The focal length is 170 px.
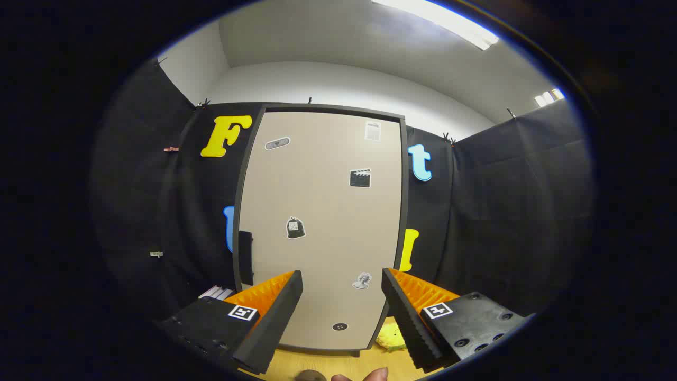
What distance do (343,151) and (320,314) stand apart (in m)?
0.447

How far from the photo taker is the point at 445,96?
3.861 feet

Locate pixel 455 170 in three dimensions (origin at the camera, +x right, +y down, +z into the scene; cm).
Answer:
(79.0, -21.8, 101.2)

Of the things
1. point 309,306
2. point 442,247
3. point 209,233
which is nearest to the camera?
point 309,306

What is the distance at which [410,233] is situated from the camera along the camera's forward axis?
0.947 m

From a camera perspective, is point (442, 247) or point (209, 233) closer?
point (209, 233)

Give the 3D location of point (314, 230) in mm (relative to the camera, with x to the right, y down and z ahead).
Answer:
(-57, 79, 348)

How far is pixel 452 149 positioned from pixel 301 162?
1.183m

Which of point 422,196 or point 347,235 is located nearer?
point 347,235

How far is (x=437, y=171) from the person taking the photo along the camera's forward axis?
101.9cm

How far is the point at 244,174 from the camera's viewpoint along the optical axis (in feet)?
1.170

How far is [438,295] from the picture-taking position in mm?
84

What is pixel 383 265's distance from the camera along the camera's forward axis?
1.124ft

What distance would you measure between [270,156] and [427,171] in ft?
3.147

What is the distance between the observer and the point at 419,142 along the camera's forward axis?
103.6 centimetres

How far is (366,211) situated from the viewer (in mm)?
357

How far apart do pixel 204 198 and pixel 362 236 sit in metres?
0.872

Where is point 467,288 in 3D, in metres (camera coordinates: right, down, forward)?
(0.726, 0.605, 0.664)

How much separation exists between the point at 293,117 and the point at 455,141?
124.0 centimetres

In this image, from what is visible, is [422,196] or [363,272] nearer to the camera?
[363,272]

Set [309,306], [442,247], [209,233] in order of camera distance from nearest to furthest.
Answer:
1. [309,306]
2. [209,233]
3. [442,247]

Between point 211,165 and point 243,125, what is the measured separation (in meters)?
0.337

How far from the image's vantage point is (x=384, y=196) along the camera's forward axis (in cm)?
36.2
